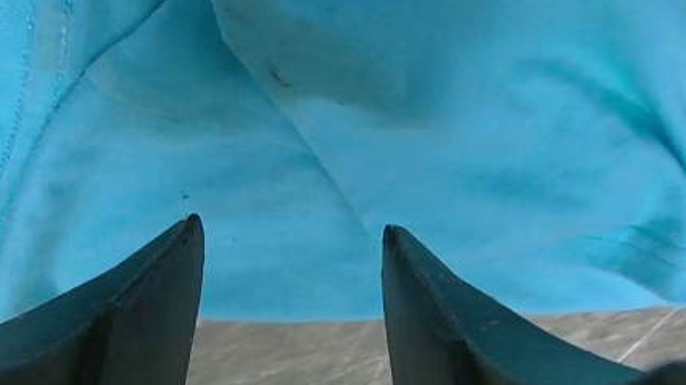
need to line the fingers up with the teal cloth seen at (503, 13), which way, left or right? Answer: right
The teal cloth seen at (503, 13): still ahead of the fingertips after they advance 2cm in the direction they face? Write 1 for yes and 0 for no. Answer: 1
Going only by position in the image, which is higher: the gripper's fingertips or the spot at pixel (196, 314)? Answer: the gripper's fingertips
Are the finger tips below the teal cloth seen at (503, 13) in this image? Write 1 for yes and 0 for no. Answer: 1
